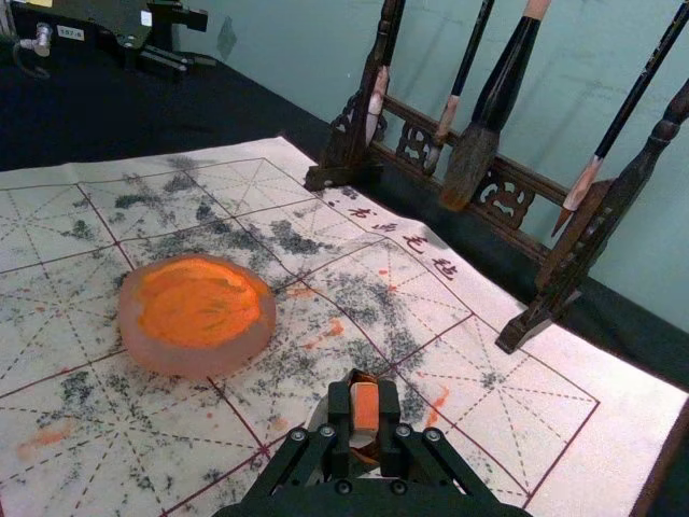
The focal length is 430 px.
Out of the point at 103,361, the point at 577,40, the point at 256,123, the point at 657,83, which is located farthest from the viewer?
the point at 256,123

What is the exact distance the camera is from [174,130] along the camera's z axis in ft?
1.631

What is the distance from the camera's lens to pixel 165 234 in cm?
33.8

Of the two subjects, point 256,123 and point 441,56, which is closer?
point 441,56

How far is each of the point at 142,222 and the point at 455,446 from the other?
11.23 inches

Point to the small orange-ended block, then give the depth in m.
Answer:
(366, 402), 0.155 m

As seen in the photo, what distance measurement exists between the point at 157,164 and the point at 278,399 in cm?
30.0

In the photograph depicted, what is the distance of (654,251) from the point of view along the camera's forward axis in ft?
1.218

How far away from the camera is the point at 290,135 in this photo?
1.835 ft

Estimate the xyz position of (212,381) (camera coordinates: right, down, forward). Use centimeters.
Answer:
(-7.2, 6.9, 23.6)

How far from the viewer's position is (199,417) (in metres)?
0.218

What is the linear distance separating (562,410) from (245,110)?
533 millimetres

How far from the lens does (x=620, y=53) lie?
355 millimetres

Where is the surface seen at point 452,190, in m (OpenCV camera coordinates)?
(0.088, -0.054, 0.336)

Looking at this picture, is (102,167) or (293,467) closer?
(293,467)

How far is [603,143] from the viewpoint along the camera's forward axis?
0.258m

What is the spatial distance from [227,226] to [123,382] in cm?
16.7

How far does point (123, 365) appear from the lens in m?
0.236
